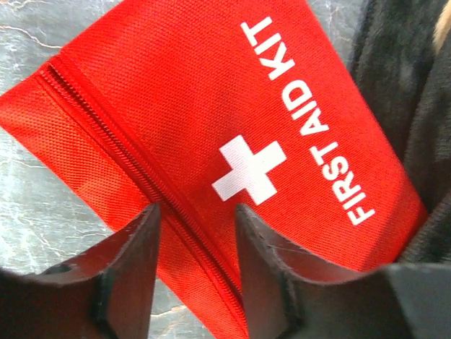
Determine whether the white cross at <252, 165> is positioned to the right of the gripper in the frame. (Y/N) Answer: Y
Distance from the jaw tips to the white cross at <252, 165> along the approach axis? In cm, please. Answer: Close to 1.4 cm.
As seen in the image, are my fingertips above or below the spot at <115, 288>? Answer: In the image, the fingertips are above the spot at <115, 288>.
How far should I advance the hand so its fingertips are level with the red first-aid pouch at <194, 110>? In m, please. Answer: 0.026 m or so.
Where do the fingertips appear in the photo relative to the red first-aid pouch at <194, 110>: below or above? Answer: In the photo, the fingertips are below the red first-aid pouch at <194, 110>.
